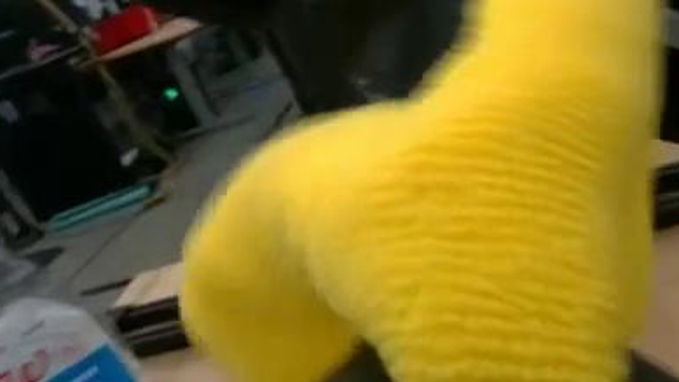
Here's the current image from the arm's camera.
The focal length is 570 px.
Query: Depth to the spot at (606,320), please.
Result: About 61 millimetres.
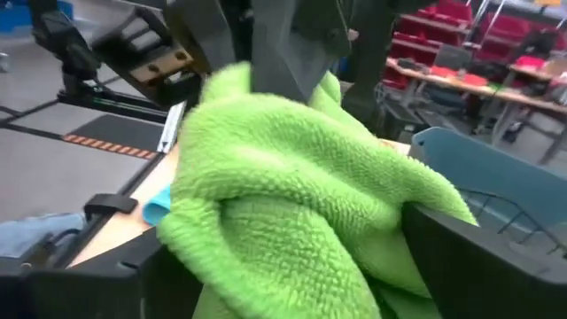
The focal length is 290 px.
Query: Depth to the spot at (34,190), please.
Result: About 1410 millimetres.
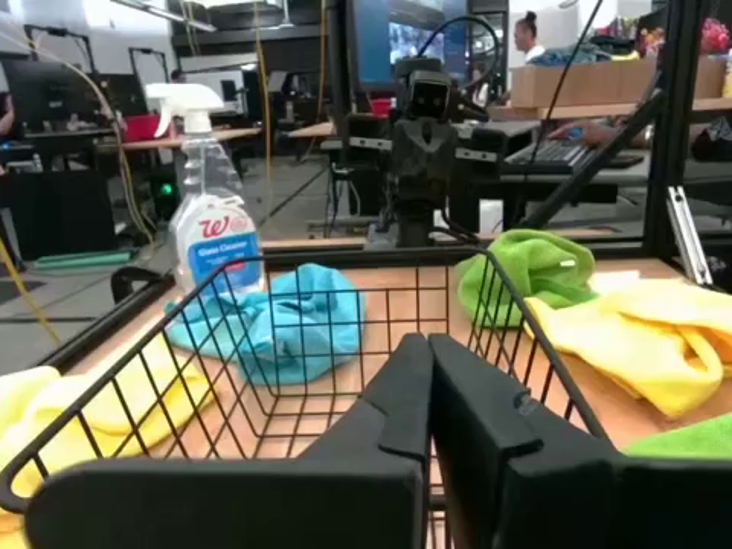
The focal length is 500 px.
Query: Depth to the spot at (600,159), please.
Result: About 684 millimetres.
